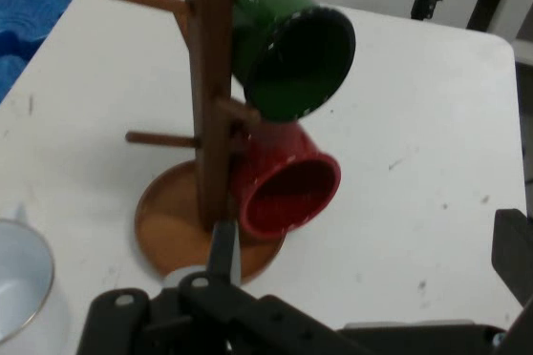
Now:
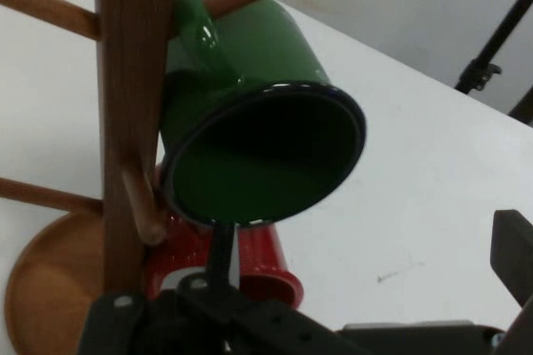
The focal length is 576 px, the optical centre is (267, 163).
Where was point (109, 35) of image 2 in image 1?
[202, 11]
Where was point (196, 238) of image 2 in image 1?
[262, 147]
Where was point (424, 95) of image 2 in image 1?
[386, 30]
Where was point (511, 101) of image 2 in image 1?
[461, 25]
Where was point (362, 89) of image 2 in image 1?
hidden
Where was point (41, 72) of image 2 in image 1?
[93, 89]
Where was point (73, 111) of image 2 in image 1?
[128, 111]
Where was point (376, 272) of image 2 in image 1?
[388, 163]
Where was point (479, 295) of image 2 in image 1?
[468, 159]
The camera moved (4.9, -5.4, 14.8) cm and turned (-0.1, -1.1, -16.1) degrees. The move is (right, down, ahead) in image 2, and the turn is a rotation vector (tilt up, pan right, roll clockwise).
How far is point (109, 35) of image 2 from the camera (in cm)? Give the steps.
Same point in image 1: (202, 11)
Lens distortion: small
With the camera's turn undone = (202, 11) rotated by (0.1, 1.1, 16.1) degrees = (258, 0)
Parallax in x = 258 - 109 = 149 px
Pixels from centre = 258 - 267 = -9 px
Depth = (focal length * move right - pixels from centre * move ahead) / parallax = (576 * 4.9 - (-9) * 14.8) / 149 = (2822.4 - (-133.2)) / 149 = 2955.6 / 149 = 19.8 cm
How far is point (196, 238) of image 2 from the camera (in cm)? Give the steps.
Same point in image 1: (262, 147)
Lens distortion: small
With the camera's turn undone = (262, 147) rotated by (0.1, 1.1, 16.1) degrees = (278, 147)
Parallax in y = 147 - 238 = -91 px
Pixels from centre = 147 - 163 = -16 px
Depth = (focal length * move down - pixels from centre * move ahead) / parallax = (576 * (-5.4) - (-16) * 14.8) / (-91) = (-3110.4 - (-236.8)) / (-91) = -2873.6 / (-91) = 31.6 cm
